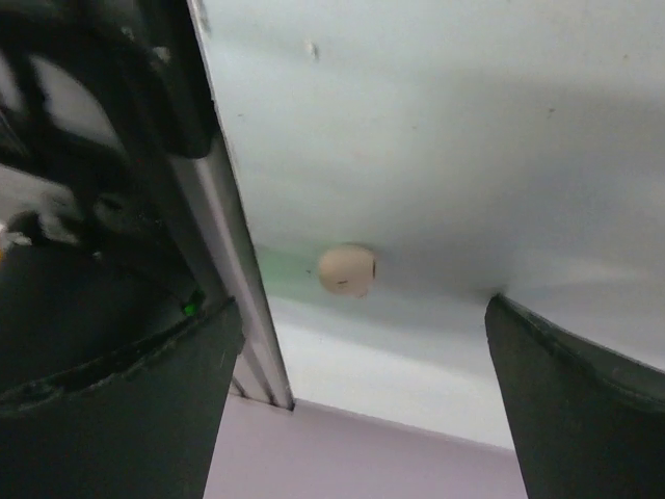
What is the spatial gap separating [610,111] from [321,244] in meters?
0.088

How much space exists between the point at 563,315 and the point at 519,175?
7.2cm

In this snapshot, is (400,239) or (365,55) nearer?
(365,55)

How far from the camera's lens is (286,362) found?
0.952 ft

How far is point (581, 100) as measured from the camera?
2.88 inches

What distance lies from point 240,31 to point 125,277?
99mm

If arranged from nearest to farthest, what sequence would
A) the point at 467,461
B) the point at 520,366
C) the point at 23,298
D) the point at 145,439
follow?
the point at 145,439, the point at 520,366, the point at 23,298, the point at 467,461

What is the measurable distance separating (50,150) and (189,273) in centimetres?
6.3

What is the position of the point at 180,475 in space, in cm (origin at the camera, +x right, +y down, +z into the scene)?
(-3.4, 5.0, 10.2)

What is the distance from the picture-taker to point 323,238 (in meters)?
0.138

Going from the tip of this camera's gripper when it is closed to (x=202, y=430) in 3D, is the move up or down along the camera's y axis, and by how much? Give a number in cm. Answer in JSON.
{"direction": "down", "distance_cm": 2.8}

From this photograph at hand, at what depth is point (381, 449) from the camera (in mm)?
423

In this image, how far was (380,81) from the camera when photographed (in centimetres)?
8.2

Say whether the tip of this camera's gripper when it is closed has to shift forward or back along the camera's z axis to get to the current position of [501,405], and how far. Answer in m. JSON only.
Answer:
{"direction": "forward", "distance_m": 0.108}

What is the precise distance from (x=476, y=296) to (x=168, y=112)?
10.6 centimetres

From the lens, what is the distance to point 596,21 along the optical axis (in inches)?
2.43

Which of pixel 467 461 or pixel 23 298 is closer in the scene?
pixel 23 298

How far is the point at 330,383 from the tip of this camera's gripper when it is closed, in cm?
17.9

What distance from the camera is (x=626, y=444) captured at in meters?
0.066

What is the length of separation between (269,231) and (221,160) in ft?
0.103

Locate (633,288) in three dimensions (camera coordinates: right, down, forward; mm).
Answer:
(84, 11, 118)

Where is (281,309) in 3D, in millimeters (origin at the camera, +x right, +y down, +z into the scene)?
(-23, 27, 203)

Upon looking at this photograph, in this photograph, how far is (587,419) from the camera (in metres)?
0.078

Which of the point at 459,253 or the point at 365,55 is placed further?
the point at 459,253

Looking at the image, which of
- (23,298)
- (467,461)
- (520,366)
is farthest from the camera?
(467,461)

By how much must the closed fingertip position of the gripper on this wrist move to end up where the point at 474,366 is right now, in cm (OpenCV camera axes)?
(5.7, 3.7, 5.7)

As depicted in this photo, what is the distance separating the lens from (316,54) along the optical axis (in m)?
0.080
